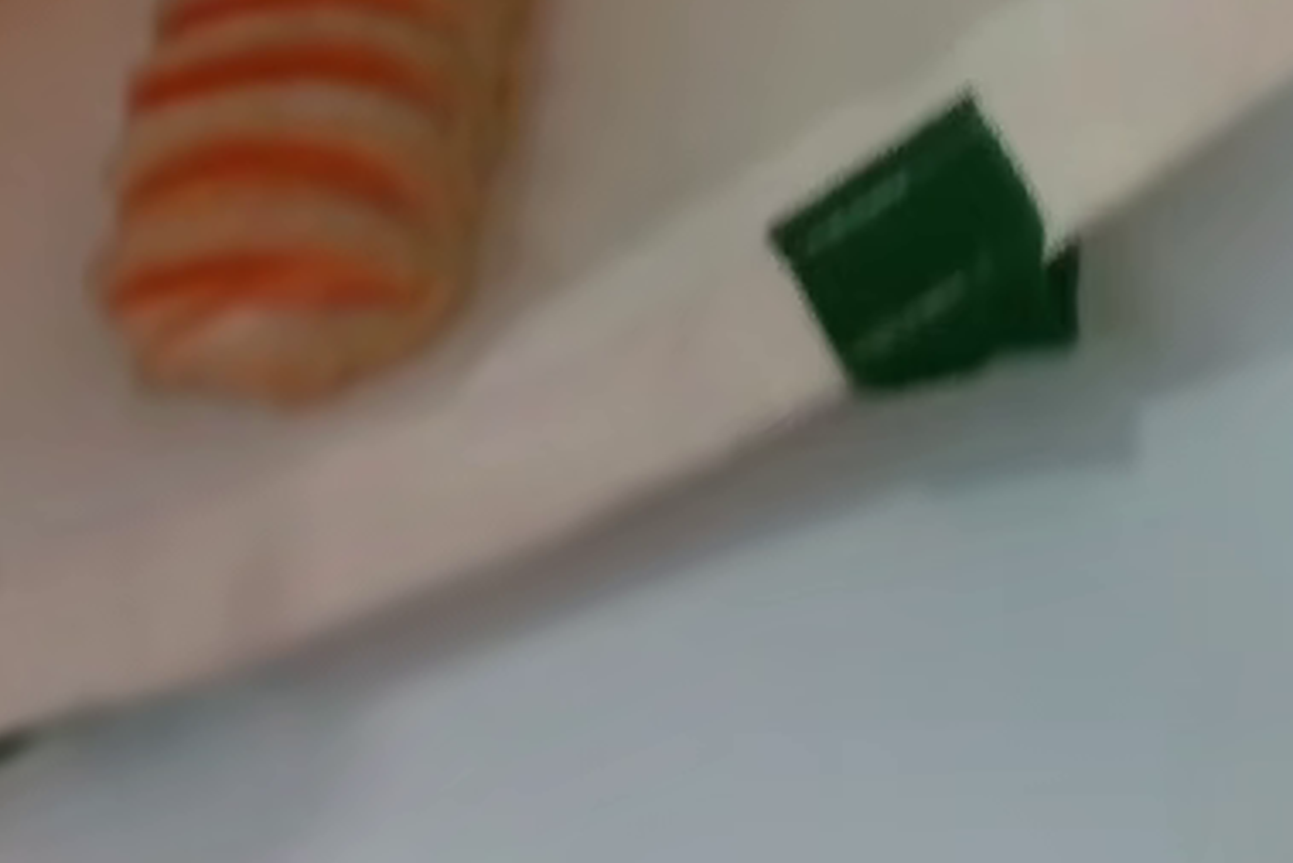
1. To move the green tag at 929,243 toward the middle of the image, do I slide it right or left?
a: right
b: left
b: left
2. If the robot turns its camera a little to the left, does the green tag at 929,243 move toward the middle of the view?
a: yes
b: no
b: no
